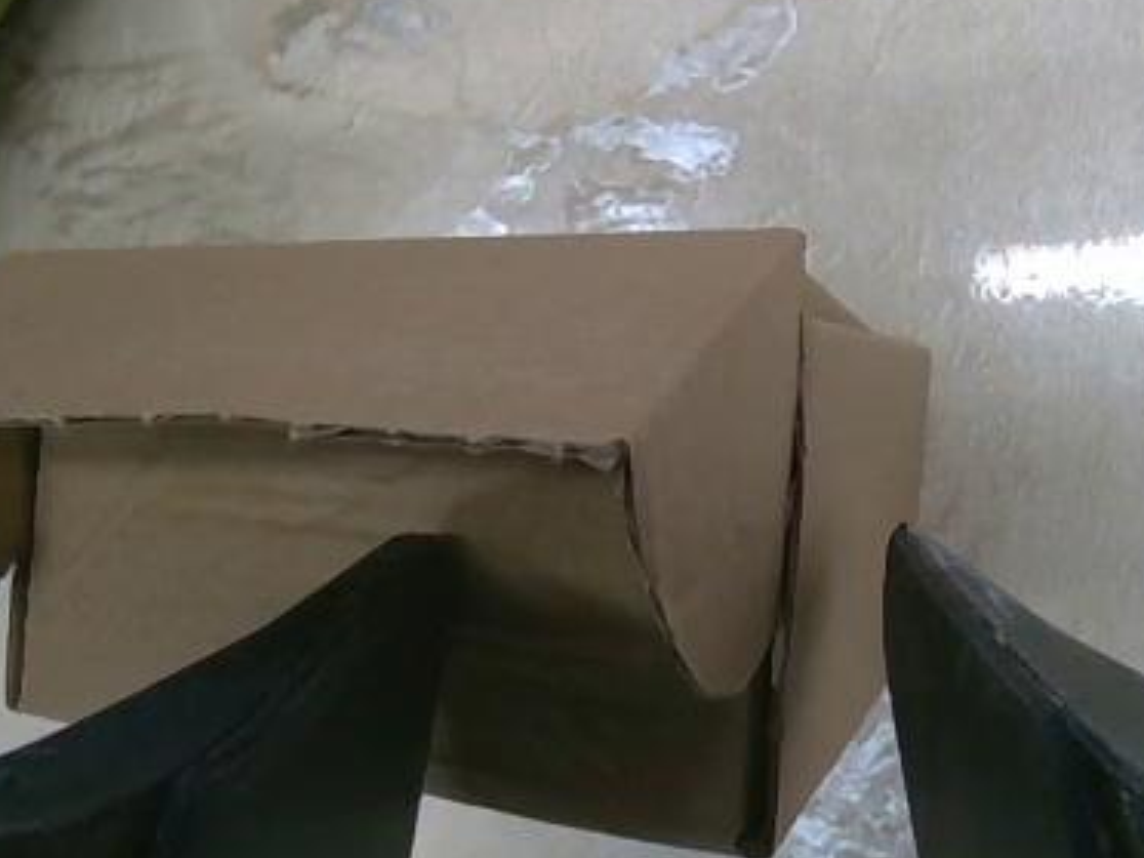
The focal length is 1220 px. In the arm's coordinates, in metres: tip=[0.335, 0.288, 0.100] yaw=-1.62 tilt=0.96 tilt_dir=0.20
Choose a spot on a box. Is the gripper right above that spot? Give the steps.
Box: pixel (665, 444)
Going straight down, the gripper lands at: (661, 560)
Error right in the image ≈ 0.014 m
Error up in the image ≈ 0.014 m
Image right, in the arm's axes = (cos(yaw), sin(yaw)) = (cos(-1.62), sin(-1.62)) = (-0.049, -0.999)
Image up, in the arm's axes = (-sin(yaw), cos(yaw)) = (0.999, -0.049)
Move = error right × image right + error up × image up = 0.014 × (-0.049, -0.999) + 0.014 × (0.999, -0.049) = (0.013, -0.015) m
Target = tip + move = (0.335, 0.288) + (0.013, -0.015) = (0.348, 0.273) m
Length of the move = √(0.013² + (-0.015)²) = 0.01985 m
Lined up (within 0.02 m)? 0.01985 < 0.02, so yes
